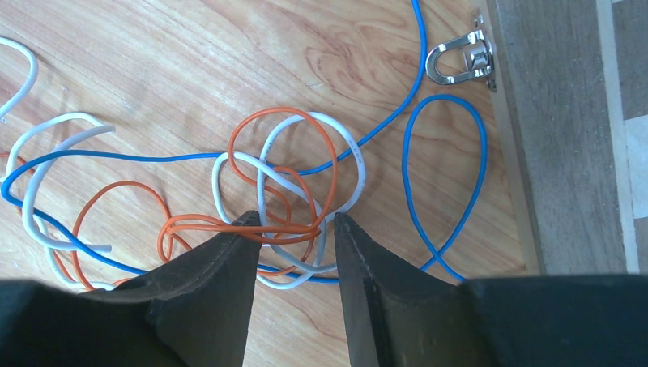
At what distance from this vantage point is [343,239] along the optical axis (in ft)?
0.403

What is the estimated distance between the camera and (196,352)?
0.068 metres

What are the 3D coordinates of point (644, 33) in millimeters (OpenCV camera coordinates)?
(81, -38, 89)

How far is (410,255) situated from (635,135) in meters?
0.085

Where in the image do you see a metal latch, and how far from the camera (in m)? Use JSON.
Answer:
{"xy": [459, 58], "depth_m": 0.121}

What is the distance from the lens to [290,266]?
0.165m

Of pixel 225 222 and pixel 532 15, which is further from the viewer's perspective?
pixel 225 222

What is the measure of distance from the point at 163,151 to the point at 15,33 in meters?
0.084

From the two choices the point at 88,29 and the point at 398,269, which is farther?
the point at 88,29

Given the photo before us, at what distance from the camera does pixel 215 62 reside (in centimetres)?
13.8

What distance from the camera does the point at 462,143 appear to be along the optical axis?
0.131m

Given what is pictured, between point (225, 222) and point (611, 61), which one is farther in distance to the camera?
point (225, 222)

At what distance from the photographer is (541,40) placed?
0.094 meters

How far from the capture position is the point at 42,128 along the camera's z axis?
6.25 inches

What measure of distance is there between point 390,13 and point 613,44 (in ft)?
0.208

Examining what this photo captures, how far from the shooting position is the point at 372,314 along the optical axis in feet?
0.228

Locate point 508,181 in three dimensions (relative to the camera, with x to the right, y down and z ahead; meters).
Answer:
(0.068, -0.001, 0.131)

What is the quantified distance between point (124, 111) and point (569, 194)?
0.175 meters
